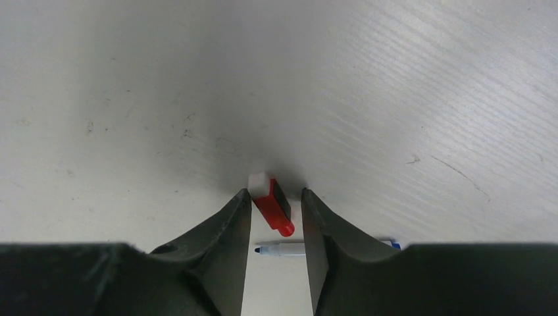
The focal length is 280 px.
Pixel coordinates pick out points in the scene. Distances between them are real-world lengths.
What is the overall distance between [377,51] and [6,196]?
216 mm

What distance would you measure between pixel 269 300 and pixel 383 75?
186mm

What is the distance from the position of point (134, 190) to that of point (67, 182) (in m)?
0.037

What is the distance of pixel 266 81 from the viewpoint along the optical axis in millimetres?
114

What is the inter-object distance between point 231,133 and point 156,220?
82mm

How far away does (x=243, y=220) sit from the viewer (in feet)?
0.330

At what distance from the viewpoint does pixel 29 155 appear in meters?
0.146

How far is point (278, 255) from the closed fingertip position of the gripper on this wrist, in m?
0.050

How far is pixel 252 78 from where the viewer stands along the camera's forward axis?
0.114 m

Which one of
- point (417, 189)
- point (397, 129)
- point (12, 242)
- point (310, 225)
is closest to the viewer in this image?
point (310, 225)

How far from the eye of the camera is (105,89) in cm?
12.1

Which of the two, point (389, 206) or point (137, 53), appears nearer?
point (137, 53)

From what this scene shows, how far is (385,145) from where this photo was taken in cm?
12.9

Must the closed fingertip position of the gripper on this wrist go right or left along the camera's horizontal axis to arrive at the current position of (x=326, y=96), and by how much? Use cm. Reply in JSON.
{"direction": "right", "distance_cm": 2.0}

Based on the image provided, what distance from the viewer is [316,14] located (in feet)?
0.323

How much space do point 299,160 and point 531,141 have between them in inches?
4.00

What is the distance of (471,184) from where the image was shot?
0.458 feet

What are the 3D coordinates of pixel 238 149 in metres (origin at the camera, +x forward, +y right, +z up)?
(0.135, -0.019, 0.005)

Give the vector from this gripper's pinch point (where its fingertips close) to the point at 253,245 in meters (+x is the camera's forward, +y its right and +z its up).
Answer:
(0.031, -0.015, -0.037)

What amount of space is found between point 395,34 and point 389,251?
75mm

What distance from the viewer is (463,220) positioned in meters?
0.155

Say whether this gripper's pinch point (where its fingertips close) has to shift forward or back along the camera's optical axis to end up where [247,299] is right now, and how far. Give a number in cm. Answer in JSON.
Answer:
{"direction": "forward", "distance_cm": 7.3}

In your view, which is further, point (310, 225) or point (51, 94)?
point (51, 94)

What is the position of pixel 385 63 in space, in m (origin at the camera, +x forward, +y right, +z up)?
(0.107, 0.040, 0.037)

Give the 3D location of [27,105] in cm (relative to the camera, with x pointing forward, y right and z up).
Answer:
(12.8, -11.5, 2.5)

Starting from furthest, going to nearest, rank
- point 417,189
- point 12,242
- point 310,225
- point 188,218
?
point 12,242 → point 188,218 → point 417,189 → point 310,225

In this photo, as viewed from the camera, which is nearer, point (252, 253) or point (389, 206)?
point (389, 206)
